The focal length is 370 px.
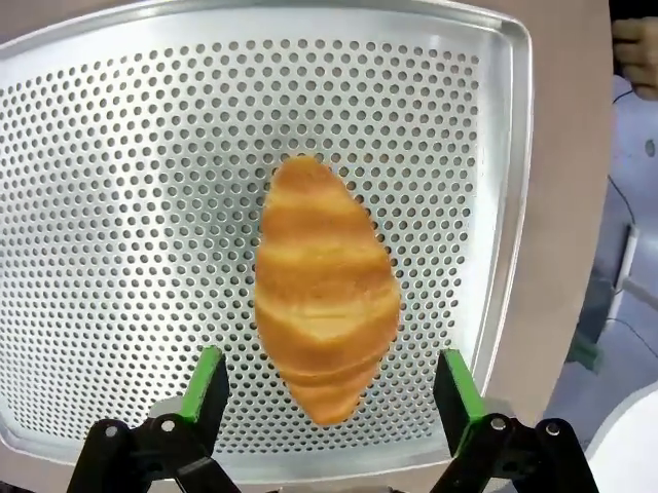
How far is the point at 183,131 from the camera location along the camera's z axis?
16.4 centimetres

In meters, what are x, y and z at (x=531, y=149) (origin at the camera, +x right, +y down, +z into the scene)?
(0.108, -0.056, 0.174)

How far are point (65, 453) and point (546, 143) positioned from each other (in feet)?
1.365

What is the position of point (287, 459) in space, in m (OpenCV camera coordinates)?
(-0.030, 0.149, 0.238)

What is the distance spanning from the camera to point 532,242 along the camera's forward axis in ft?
0.673

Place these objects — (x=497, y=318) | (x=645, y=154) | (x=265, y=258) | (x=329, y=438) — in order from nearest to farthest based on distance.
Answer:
(x=265, y=258) → (x=497, y=318) → (x=329, y=438) → (x=645, y=154)

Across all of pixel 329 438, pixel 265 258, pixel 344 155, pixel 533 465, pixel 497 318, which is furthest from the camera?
pixel 329 438

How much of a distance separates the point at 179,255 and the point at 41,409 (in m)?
0.189

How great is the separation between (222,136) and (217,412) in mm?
122

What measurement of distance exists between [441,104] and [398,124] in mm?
26

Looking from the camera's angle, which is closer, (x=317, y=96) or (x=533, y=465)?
(x=533, y=465)

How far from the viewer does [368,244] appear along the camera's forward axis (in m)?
0.156

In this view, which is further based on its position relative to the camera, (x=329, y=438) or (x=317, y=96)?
(x=329, y=438)

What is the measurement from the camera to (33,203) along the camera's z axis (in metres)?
0.162

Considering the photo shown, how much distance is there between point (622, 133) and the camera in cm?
111.2

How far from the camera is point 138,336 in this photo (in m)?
0.194

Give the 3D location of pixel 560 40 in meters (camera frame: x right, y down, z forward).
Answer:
(0.138, -0.127, 0.165)

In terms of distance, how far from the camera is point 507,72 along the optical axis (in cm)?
16.7

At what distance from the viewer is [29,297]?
0.179 meters

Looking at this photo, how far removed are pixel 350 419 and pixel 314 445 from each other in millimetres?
35

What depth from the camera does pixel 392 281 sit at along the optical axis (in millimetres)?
164

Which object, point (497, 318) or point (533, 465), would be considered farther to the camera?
point (497, 318)

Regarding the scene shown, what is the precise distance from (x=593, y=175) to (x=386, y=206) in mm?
146
